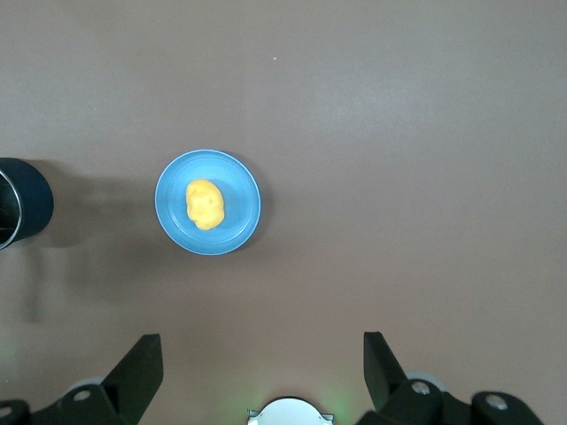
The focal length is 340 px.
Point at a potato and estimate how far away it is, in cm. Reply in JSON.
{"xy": [205, 205], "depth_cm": 59.6}
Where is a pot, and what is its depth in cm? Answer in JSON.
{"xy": [19, 208], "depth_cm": 58.0}
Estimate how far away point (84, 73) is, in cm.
61.8
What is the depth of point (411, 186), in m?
0.62
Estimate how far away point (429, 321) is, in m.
0.67
